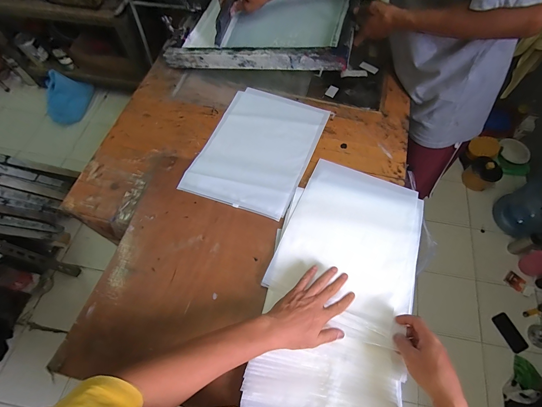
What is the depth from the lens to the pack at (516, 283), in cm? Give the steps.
Edges: (506, 274), (524, 288)
Real span across the view ~ 11.9 cm
Apparent span = sqrt((524 - 506)**2 + (288 - 274)**2) = 23 px
Focal length ~ 270 px
Distance = focal length * real span / apparent span = 270 * 11.9 / 23 = 139.7 cm
